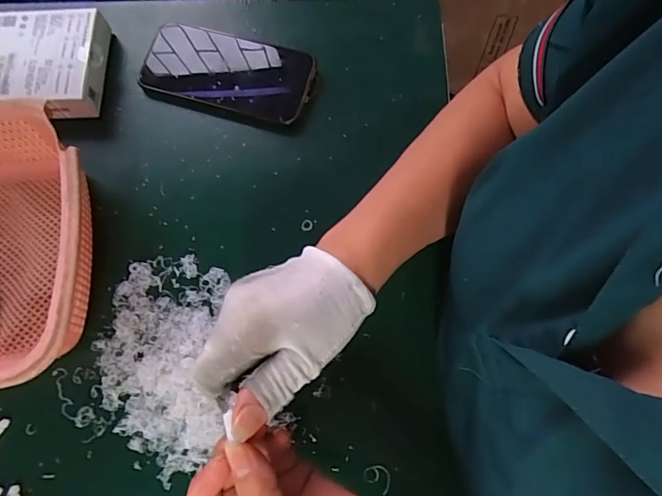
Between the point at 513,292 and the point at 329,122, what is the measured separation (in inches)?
10.17

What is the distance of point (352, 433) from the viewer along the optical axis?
33.0 centimetres

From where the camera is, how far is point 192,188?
38.7 centimetres

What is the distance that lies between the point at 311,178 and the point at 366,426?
0.21 m

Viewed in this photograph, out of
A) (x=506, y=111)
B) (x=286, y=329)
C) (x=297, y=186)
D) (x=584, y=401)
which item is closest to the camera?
(x=584, y=401)

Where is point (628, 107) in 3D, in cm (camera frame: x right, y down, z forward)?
(12.1, -5.7, 17.5)

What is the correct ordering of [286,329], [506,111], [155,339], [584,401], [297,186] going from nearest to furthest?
[584,401]
[286,329]
[506,111]
[155,339]
[297,186]

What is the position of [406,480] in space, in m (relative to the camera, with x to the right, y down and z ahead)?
(0.056, 0.172, 0.317)

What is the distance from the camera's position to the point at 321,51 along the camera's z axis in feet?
1.37

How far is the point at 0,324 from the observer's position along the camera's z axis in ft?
1.16

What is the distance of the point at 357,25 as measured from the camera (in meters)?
0.43

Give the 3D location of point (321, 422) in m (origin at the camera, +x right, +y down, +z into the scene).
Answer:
(-0.007, 0.135, 0.332)

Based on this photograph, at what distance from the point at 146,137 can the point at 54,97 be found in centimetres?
8.0

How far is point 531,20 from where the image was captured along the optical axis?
2.603 feet

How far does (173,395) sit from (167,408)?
0.01 meters

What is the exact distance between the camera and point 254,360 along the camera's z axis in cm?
24.2

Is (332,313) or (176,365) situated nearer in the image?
(332,313)

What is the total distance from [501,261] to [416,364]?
0.15 m

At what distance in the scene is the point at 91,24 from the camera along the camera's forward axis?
0.40 metres

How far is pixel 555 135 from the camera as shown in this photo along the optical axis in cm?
20.7

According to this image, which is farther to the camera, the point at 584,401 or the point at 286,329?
the point at 286,329

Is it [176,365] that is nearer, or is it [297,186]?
[176,365]

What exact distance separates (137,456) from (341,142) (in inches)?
12.19
